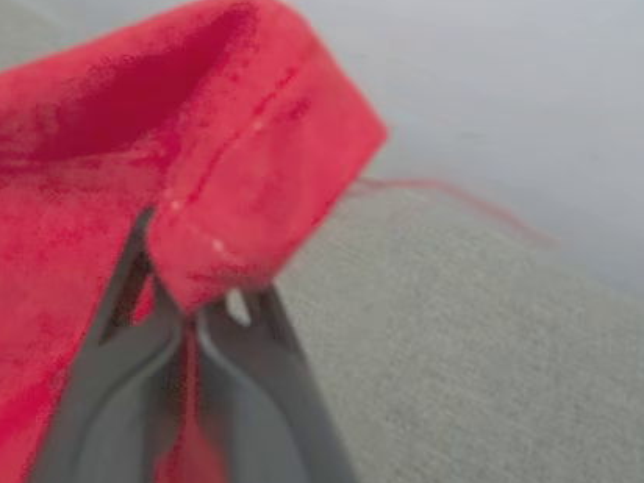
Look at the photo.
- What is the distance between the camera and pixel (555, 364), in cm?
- Close to 36.2 cm.
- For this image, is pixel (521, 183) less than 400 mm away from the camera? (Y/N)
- N.
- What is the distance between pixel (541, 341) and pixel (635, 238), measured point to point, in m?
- That's roughly 0.247 m.
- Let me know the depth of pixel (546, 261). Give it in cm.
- I'd say 40.4 cm.
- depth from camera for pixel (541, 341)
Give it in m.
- 0.368 m, roughly.
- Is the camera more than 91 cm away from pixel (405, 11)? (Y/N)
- N.
